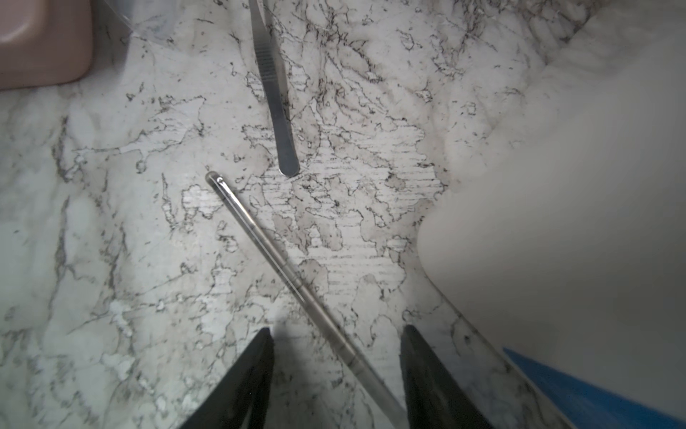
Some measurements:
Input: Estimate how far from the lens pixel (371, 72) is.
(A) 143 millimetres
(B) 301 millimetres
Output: A
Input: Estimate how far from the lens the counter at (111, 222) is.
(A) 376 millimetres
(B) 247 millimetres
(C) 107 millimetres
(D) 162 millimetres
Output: C
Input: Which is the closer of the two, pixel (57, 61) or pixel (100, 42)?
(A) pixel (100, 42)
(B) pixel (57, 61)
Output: B
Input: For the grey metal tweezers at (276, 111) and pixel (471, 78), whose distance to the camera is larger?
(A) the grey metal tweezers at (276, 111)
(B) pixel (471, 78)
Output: B
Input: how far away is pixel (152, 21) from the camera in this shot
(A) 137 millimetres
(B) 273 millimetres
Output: A
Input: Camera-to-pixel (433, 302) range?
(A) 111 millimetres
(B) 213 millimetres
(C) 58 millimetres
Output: A
